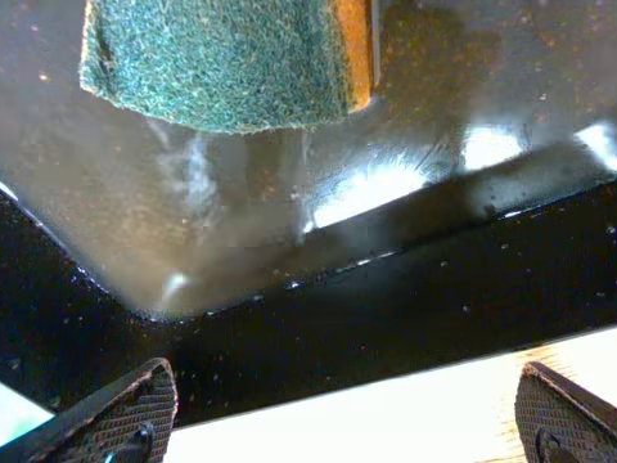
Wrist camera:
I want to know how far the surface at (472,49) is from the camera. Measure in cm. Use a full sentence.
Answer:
From where the picture was taken, the surface at (472,49) is about 9.1 cm away.
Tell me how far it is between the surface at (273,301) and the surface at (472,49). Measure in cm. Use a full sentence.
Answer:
A straight line from the surface at (273,301) to the surface at (472,49) would be 9.9 cm long.
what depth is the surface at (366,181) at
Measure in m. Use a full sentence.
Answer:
In camera coordinates, the surface at (366,181) has a depth of 0.116 m.
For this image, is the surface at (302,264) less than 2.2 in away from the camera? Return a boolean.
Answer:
False
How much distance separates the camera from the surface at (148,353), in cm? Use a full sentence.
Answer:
The range from the camera to the surface at (148,353) is 16.1 cm.
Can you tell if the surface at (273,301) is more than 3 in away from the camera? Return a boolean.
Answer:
True
